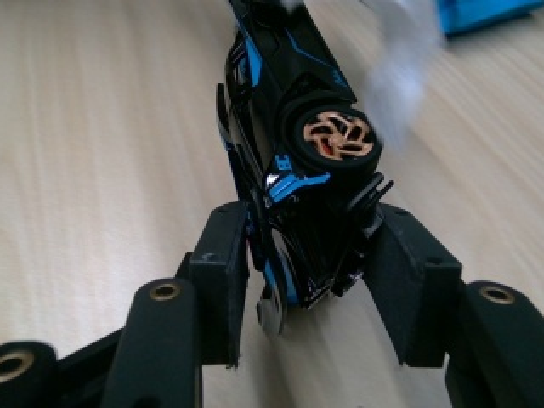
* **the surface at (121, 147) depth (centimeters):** 17.1
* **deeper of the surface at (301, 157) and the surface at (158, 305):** surface at (301, 157)
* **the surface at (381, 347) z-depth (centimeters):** 12.3
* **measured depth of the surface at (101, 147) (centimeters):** 17.1
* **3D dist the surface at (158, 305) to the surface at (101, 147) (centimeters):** 13.1
